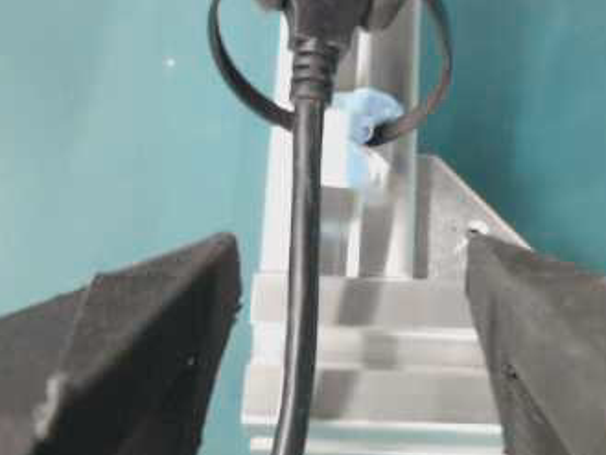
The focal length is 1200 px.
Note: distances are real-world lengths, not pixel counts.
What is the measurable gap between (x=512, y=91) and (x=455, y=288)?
0.069 m

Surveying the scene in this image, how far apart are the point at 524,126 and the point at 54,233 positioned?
0.356ft

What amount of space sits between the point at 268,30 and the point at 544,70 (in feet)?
0.218

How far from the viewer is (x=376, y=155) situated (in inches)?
9.20

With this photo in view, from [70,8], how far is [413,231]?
0.111 m

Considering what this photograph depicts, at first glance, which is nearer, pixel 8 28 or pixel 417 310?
pixel 417 310

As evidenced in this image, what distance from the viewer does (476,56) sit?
0.926 feet

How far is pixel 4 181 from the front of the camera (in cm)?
27.3

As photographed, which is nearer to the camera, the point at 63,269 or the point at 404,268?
the point at 404,268

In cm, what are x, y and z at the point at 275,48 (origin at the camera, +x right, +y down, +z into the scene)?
(-0.7, -4.3, 28.5)

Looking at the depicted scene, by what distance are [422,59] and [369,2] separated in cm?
7.4

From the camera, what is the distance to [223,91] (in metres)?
0.281

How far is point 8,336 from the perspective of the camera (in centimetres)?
9.7

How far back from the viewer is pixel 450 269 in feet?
0.773

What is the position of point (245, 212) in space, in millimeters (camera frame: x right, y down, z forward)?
(-13, -3, 266)

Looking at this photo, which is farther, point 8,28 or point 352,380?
point 8,28

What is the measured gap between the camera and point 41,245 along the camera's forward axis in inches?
10.44

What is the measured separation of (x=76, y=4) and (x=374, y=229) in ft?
0.345

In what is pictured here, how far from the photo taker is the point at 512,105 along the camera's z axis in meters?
0.276

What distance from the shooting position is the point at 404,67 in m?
0.249

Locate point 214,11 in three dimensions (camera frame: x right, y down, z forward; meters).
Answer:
(-0.015, -0.037, 0.208)
